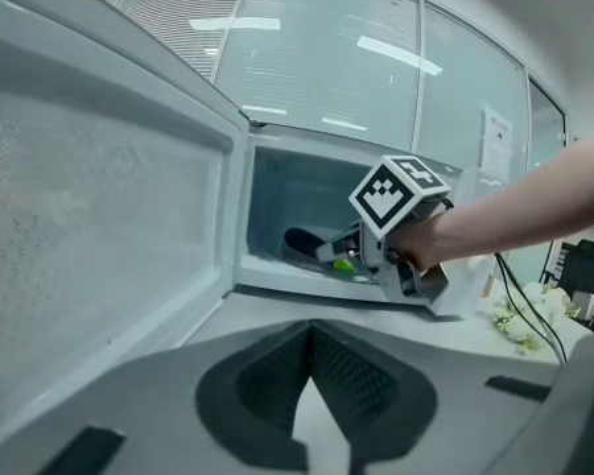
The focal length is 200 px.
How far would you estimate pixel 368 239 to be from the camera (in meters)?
0.213

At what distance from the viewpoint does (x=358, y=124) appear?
2.804 ft

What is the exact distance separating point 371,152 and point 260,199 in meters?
0.303

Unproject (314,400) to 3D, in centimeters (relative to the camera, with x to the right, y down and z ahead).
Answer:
(1.4, 14.6, 15.1)

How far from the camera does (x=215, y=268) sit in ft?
0.787

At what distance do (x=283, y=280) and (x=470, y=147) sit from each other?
1345 mm

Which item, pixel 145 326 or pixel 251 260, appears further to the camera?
pixel 251 260

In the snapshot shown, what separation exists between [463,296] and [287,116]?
3.110 ft

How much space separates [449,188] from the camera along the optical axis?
0.606 ft

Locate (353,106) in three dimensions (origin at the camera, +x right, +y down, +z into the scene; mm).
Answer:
(270, -641, 832)

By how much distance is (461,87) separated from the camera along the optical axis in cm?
78.6

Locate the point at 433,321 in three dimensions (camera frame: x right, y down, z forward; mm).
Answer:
(228, 145, 282)

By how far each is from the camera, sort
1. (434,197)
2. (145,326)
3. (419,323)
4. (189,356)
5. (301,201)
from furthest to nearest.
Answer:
(301,201), (419,323), (434,197), (145,326), (189,356)

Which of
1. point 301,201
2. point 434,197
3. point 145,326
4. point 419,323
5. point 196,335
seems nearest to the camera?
point 145,326

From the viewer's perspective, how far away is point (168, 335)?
0.503ft

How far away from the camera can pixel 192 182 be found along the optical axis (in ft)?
0.555

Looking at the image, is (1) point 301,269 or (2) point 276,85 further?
(2) point 276,85

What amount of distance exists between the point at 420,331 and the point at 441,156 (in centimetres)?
106.3

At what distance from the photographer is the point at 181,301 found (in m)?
0.175

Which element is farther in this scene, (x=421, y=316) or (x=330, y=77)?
(x=330, y=77)

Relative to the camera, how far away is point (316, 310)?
294 mm

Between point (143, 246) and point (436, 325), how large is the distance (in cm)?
39.3

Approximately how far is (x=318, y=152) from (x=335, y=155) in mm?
24
